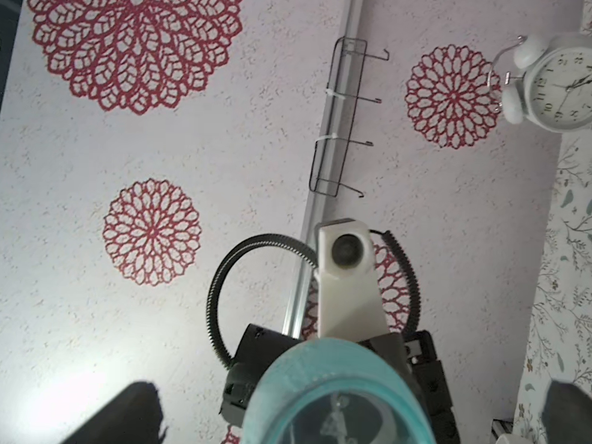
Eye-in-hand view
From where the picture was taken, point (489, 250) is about 65.8 centimetres away.
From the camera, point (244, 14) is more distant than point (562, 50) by 27.5 centimetres.
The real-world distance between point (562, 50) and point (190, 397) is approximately 74.3 centimetres.
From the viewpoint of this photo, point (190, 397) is 74.5 centimetres away.
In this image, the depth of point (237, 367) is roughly 33.2 centimetres.
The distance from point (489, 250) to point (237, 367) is 49.9 centimetres.
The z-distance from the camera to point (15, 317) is 78.6 centimetres.
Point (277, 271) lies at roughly 71.1 centimetres from the camera.
